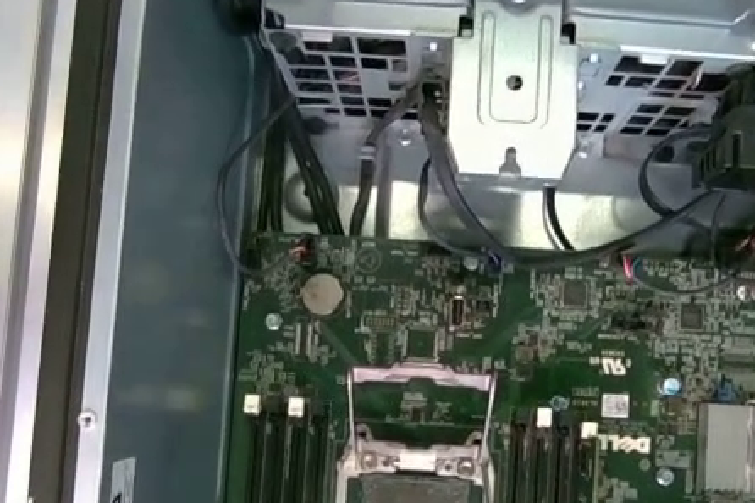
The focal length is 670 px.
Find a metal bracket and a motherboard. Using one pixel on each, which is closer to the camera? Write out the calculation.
Metal bracket: pixel (515, 61), depth ~ 25.3 cm
Motherboard: pixel (654, 420), depth ~ 32.7 cm
Depths: 25.3 < 32.7
Closer: metal bracket
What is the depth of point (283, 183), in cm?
34.9
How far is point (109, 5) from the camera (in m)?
0.183
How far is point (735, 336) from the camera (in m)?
0.330
